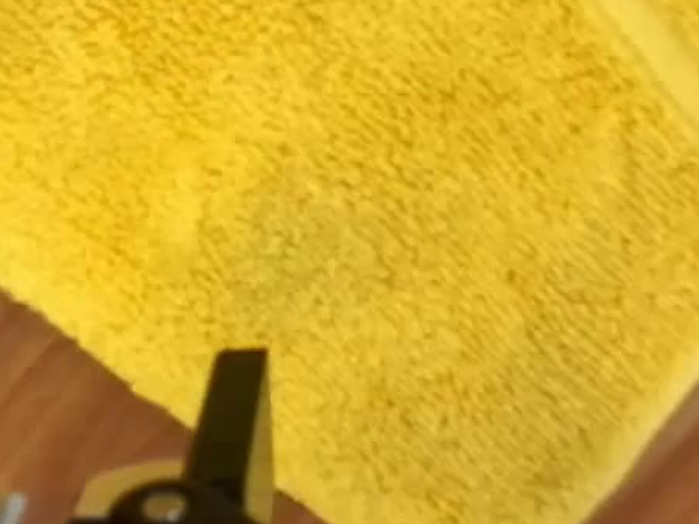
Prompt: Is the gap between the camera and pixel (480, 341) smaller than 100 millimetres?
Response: nope

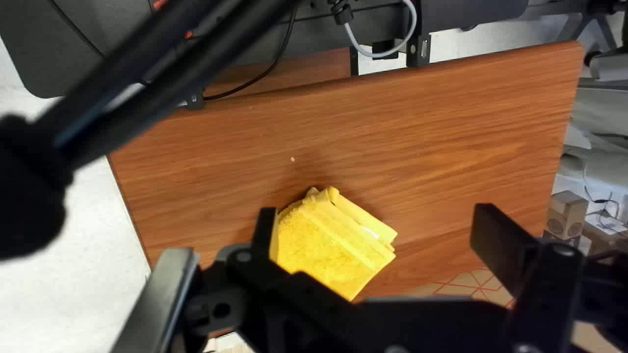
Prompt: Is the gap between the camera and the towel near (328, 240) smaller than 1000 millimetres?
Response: yep

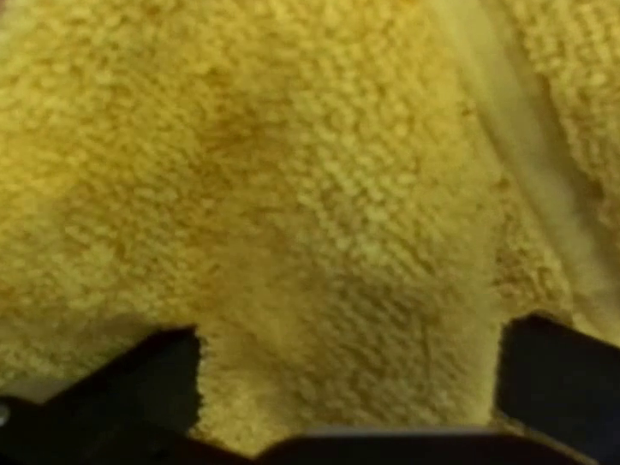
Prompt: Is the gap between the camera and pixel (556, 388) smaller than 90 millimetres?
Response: nope

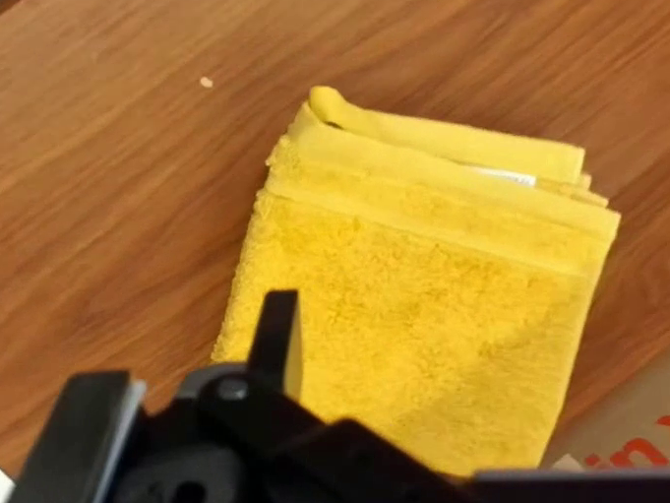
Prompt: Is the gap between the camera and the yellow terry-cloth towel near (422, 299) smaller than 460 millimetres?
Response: yep

